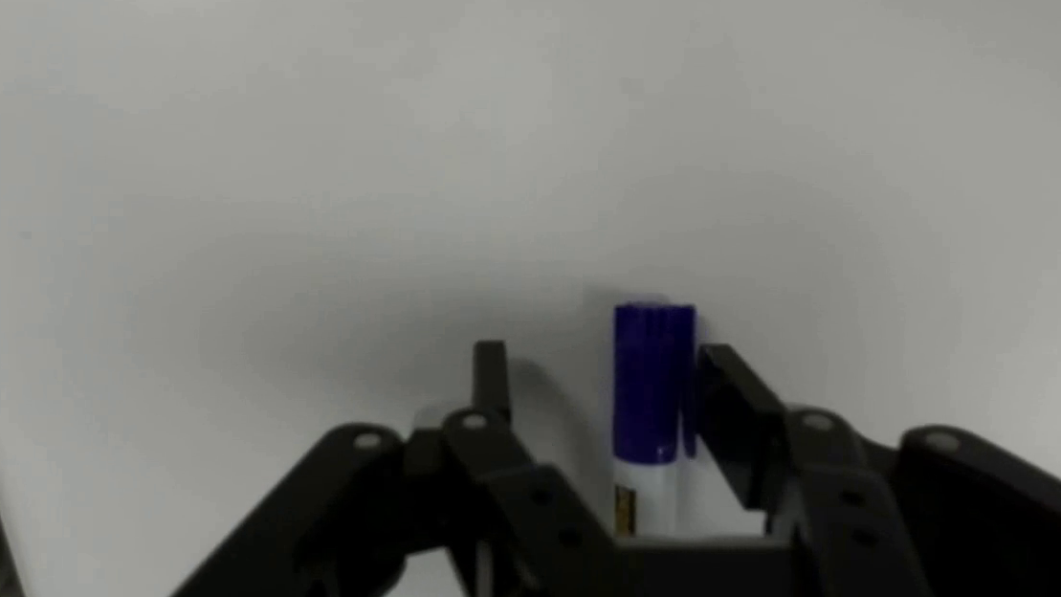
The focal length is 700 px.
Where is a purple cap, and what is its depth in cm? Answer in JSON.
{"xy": [655, 327], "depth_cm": 16.3}
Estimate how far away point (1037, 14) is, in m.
0.159
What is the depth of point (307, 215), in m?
0.177
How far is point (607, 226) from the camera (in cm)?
17.2
